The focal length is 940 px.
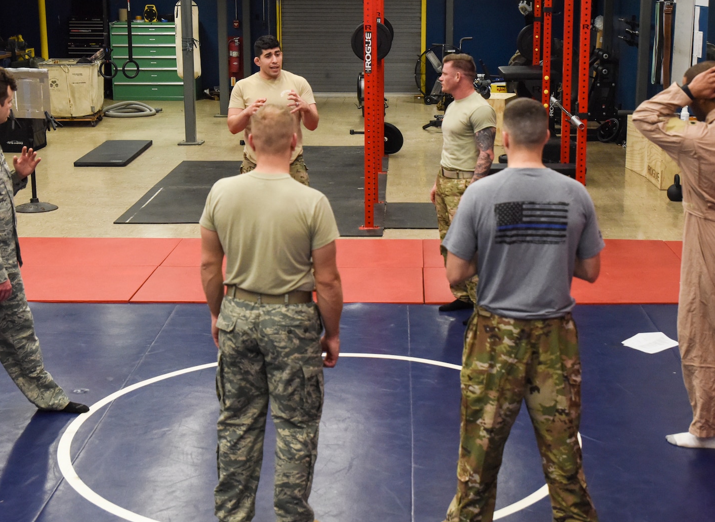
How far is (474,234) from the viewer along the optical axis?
3.50 metres

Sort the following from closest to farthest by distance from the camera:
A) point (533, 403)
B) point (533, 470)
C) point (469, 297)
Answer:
point (533, 403), point (533, 470), point (469, 297)

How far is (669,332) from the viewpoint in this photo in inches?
249

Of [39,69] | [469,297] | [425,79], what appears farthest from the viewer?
[425,79]

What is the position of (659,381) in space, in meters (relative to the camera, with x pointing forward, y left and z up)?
(5.54, -1.77, -0.70)

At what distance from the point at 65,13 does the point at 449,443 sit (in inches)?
667

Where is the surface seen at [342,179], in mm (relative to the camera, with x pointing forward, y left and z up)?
(11240, 180, 976)

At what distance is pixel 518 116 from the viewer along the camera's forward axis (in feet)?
11.3

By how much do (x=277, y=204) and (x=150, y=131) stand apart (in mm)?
11879

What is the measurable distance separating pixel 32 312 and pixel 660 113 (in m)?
4.56

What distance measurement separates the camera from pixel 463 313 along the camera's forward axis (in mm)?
6719

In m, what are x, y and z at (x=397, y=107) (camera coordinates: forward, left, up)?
(17.62, -0.76, 2.89)

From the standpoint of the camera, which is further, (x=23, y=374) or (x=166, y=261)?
(x=166, y=261)

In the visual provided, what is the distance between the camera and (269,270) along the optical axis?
11.5 ft

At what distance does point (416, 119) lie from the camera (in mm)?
16028

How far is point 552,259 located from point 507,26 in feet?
53.9

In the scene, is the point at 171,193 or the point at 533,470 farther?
the point at 171,193

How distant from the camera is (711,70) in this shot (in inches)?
171

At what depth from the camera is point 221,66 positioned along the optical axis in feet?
54.9

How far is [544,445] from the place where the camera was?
11.8 feet

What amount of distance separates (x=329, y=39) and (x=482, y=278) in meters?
16.5

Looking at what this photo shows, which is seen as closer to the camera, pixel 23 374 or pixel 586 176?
pixel 23 374

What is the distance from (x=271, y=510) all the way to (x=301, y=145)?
3067mm
